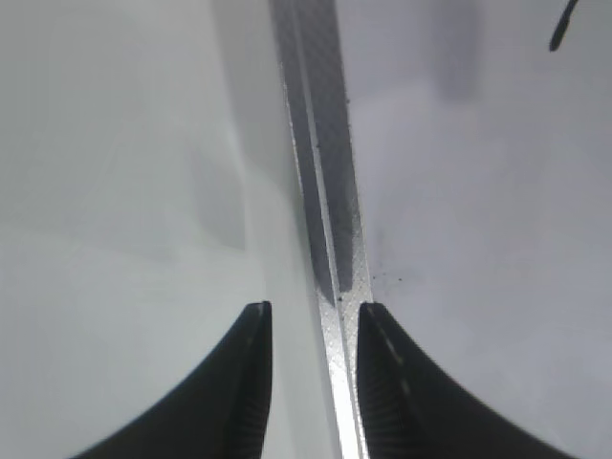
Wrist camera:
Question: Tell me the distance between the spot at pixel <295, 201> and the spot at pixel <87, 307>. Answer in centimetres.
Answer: 7.5 cm

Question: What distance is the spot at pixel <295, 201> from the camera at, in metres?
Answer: 0.142 m

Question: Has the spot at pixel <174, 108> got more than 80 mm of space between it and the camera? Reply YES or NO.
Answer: YES

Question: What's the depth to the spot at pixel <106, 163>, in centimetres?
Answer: 14.1 cm

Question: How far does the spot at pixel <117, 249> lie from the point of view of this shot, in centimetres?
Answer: 14.7 cm

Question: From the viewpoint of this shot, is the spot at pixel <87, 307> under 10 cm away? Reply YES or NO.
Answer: NO

